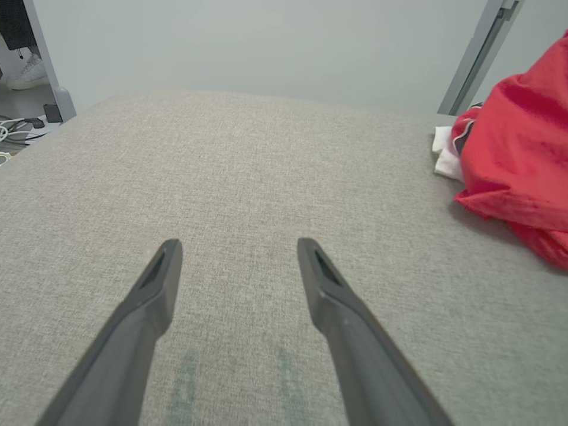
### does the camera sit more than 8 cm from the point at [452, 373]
yes

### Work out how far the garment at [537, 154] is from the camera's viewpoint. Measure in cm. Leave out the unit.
23.3

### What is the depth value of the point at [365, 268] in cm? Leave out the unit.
18.7

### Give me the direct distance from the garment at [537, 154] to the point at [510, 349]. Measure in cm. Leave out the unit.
15.1

